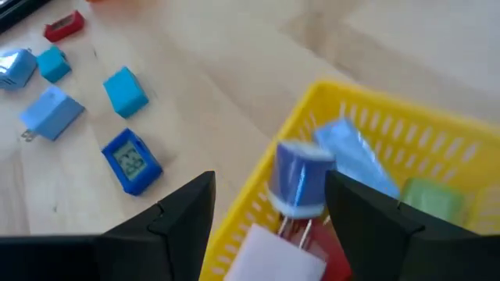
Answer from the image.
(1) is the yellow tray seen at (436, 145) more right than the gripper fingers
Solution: yep
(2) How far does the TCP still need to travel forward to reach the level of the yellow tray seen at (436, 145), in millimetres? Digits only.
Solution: 39
